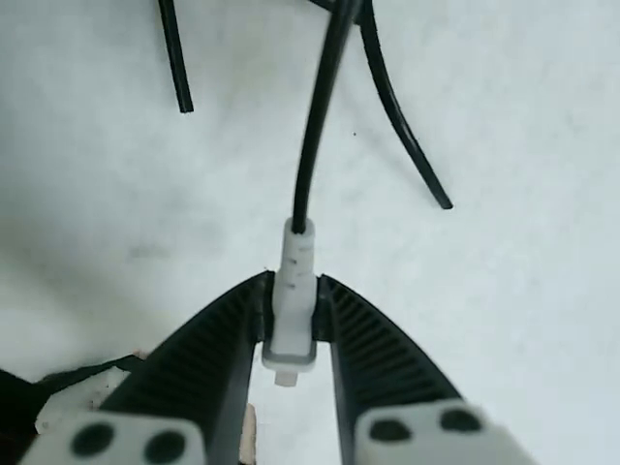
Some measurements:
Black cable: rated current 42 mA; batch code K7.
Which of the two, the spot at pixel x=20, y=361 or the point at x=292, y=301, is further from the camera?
spot at pixel x=20, y=361
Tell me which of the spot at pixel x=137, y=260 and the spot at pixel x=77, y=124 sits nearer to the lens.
spot at pixel x=77, y=124
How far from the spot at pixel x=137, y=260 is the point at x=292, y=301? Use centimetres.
11.0
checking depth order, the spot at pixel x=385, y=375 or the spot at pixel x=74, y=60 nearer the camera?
spot at pixel x=385, y=375
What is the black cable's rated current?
42 mA
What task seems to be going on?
Handling a cable by its end
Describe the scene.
A gripper with two dark fingers holds a white connector-like piece attached to a black cable. Other lengths of black cable lie on a pale surface behind it. Something dark and partly hidden is at the lower left.
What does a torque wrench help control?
It helps control how tightly a bolt or nut is fastened.
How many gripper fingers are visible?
Two gripper fingers are visible.
